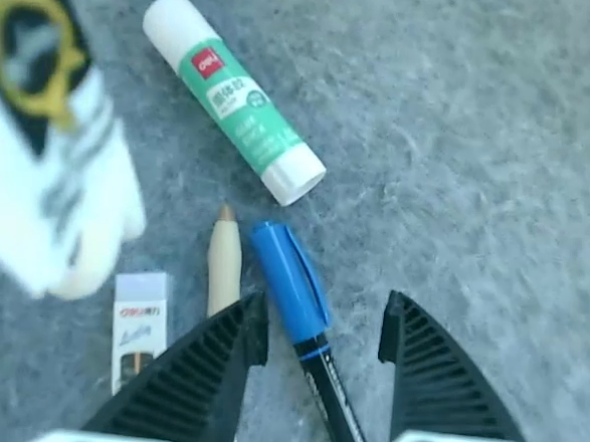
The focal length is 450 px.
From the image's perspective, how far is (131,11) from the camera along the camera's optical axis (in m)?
0.175

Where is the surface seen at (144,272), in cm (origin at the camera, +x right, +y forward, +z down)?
(-4.9, 14.8, 1.7)

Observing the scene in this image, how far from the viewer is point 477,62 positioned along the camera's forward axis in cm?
18.6

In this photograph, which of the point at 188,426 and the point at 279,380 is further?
the point at 279,380

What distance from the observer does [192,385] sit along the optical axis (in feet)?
0.299

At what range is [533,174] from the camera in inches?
7.02

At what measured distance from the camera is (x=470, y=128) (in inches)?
7.07

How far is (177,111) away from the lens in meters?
0.169

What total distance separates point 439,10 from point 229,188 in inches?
4.55

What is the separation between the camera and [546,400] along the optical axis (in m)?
0.161

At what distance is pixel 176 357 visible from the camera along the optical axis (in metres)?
0.098

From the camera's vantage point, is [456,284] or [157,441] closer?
[157,441]

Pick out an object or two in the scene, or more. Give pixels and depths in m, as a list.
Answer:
- blue marker [295, 280]: 0.154 m
- pencil [224, 260]: 0.156 m
- grey mat [470, 129]: 0.180 m

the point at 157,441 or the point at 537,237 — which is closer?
the point at 157,441

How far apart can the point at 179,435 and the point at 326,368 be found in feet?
0.252

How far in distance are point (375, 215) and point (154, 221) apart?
80 mm

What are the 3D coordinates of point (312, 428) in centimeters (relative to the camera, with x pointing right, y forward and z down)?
(0.6, 15.3, 7.0)

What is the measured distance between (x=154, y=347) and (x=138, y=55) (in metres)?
0.107
